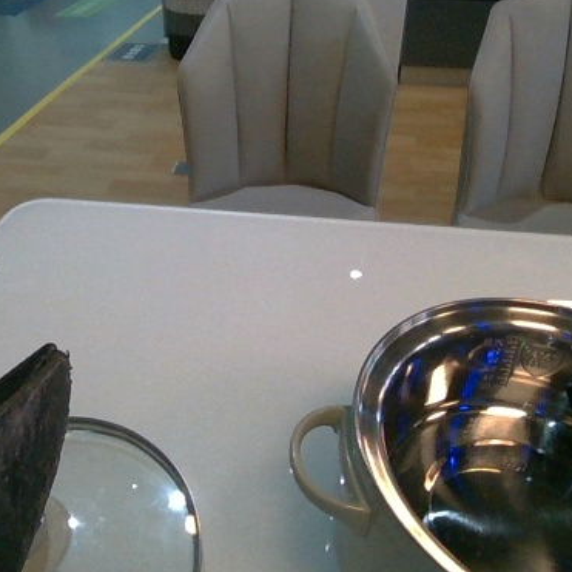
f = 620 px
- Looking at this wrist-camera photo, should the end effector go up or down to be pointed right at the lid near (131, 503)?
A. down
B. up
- A
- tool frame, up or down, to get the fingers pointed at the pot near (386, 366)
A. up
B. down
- B
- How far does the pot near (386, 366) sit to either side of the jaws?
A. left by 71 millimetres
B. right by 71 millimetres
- B
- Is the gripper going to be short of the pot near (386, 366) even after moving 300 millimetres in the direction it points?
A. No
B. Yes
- A
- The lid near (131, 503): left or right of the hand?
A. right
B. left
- B
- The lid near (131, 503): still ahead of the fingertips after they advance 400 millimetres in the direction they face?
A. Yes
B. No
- B
